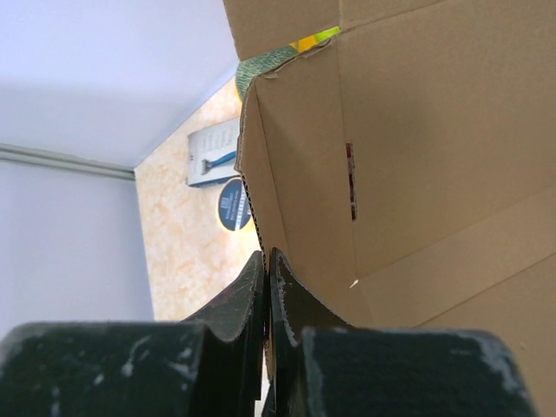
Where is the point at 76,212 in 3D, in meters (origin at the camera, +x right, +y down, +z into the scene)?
(-0.503, 0.003, 0.845)

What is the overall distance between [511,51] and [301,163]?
14.4cm

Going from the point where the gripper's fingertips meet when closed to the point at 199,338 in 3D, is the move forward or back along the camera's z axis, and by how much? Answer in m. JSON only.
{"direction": "back", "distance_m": 0.116}

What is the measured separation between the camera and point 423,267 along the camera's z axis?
0.275m

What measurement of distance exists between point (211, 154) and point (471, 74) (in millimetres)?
545

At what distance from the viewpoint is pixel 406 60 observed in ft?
0.597

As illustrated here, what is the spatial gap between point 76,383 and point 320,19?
6.55 inches

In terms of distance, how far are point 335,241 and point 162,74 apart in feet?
1.959

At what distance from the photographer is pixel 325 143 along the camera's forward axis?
19.2cm

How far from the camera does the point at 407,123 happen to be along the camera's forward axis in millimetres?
205

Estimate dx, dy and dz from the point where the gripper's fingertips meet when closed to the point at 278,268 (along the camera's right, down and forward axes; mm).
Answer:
(4, -1, -31)

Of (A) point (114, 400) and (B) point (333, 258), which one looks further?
(B) point (333, 258)

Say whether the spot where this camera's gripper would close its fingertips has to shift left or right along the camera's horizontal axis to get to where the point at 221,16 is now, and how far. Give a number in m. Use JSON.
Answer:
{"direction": "left", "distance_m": 0.095}

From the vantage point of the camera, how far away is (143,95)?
2.370 feet

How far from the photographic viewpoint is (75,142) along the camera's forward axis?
81.0 cm

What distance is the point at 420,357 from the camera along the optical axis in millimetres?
32

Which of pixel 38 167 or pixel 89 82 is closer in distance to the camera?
pixel 89 82

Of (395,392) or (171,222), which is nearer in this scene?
(395,392)

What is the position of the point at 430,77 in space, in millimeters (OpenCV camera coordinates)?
(87, -76, 193)

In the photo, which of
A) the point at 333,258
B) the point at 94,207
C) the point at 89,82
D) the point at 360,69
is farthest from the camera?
the point at 94,207

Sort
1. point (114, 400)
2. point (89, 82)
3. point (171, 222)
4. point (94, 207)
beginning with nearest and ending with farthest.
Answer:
point (114, 400) → point (89, 82) → point (171, 222) → point (94, 207)

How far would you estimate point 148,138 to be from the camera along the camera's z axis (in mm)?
867

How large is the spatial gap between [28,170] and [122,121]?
0.258 m

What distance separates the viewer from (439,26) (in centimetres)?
17.8

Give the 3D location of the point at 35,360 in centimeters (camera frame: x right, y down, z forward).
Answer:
(-2.3, 1.4, 3.1)

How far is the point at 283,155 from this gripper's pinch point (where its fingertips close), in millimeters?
62

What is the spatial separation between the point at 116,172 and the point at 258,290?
96.6cm
